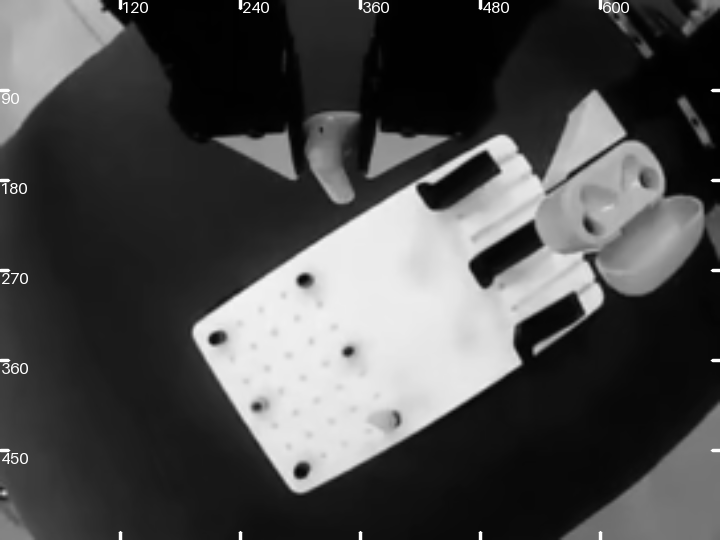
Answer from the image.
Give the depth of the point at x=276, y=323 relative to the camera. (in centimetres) Estimated at 29.0cm.
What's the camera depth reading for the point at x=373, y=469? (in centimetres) About 28.5cm.
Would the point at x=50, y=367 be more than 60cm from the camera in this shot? no
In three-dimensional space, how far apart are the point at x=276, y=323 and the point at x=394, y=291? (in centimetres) Roughly 8.9cm in a straight line.
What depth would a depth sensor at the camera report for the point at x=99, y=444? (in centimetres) It's roughly 29.1cm from the lens.
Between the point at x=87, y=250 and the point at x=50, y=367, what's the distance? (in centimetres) Somewhere around 12.7cm.
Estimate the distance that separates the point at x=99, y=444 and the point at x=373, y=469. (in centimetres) The distance is about 25.6cm.
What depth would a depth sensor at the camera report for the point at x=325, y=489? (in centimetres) Maybe 28.4cm.
